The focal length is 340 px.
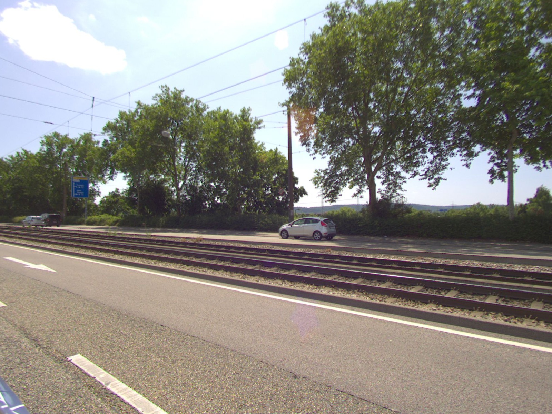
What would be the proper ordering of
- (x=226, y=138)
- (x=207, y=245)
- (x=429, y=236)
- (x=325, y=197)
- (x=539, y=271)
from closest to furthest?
(x=539, y=271) < (x=207, y=245) < (x=429, y=236) < (x=325, y=197) < (x=226, y=138)

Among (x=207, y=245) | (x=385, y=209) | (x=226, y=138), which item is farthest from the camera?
(x=226, y=138)

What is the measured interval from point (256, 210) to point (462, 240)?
2542cm

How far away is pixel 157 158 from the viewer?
37.1m

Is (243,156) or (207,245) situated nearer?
(207,245)

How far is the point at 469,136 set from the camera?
79.4 ft

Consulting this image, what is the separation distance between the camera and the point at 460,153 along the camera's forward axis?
82.3 feet

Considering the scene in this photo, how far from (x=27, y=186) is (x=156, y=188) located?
98.3 feet

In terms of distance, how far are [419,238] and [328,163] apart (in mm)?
9808

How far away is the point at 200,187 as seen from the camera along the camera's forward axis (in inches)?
1868

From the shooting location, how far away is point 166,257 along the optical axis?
1301cm

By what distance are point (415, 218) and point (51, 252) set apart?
22.5 meters

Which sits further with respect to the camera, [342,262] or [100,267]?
[342,262]

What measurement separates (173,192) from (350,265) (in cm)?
3979

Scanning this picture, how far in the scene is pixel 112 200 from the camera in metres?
64.6

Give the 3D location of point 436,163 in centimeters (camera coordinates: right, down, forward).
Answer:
(1164, -310, 2551)

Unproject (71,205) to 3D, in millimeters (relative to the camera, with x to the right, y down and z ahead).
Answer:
(-43031, -302, 70619)

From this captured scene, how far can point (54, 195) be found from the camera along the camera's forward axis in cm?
6243

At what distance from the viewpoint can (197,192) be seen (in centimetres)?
4208

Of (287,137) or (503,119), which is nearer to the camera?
(503,119)

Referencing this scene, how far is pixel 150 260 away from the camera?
11.7 m

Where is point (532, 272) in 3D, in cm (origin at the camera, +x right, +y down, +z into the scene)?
(641, 159, 890)

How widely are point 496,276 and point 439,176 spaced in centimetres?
1906
